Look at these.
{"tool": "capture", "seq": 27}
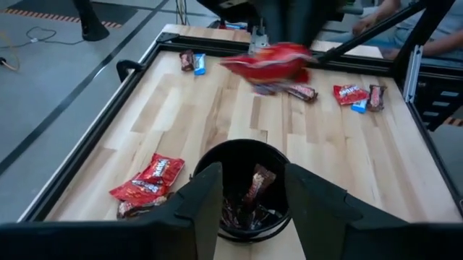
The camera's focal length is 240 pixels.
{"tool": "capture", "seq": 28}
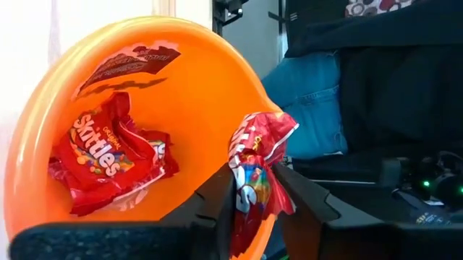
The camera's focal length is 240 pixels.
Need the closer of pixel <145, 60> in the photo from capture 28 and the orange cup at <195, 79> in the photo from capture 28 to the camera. Pixel <145, 60> in the photo from capture 28
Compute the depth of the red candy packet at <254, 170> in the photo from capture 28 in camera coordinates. 9.3 cm
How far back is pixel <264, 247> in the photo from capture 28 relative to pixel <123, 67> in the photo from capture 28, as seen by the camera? 3.7 cm
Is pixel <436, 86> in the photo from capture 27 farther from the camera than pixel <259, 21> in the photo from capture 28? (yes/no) No
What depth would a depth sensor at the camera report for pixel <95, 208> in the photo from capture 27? 40.7 cm
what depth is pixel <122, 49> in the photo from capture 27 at 233.1 cm
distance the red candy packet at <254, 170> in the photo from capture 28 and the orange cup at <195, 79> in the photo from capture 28 10.6 cm
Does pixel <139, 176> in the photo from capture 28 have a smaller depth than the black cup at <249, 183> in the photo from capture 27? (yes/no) Yes
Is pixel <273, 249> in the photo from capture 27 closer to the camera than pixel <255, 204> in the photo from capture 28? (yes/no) No
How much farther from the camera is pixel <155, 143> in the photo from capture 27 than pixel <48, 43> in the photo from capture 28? 31.6 cm
